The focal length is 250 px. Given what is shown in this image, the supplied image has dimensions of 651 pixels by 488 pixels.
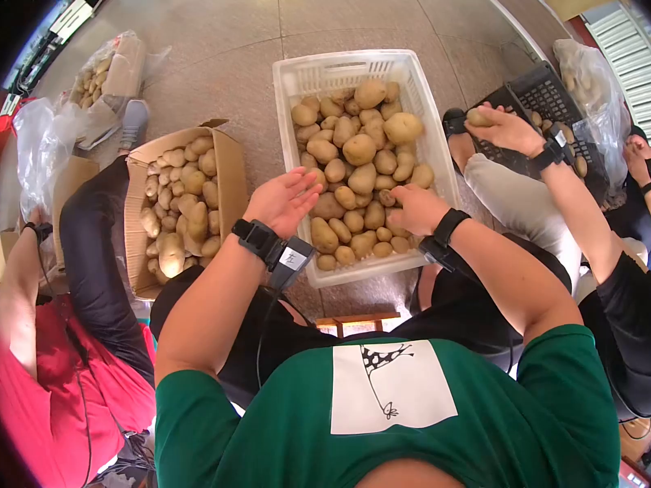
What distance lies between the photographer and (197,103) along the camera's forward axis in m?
0.674

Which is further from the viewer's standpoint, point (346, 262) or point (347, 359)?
point (346, 262)

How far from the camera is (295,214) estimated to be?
1.212ft

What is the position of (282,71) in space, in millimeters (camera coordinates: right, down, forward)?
(-98, -362, 428)

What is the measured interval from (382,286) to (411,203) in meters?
0.390

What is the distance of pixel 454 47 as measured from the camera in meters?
0.664

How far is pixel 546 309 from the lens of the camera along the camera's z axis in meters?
0.197

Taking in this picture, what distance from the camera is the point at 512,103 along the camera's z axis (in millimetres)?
413

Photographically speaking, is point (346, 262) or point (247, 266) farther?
point (346, 262)

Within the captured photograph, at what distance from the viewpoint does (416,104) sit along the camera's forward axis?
487 millimetres

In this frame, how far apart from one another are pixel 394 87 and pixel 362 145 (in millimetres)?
212

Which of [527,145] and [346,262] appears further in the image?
[346,262]

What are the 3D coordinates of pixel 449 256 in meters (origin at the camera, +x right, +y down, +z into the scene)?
(0.185, 0.018, 0.341)

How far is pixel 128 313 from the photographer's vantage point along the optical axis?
1.381ft

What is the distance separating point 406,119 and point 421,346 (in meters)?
0.430

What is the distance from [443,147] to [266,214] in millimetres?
359

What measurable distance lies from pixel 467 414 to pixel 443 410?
0.023 metres

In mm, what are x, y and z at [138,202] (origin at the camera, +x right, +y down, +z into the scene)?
(-529, -120, 551)

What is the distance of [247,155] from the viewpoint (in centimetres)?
68.6

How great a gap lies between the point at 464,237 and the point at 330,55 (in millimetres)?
441

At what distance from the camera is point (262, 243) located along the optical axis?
0.293m
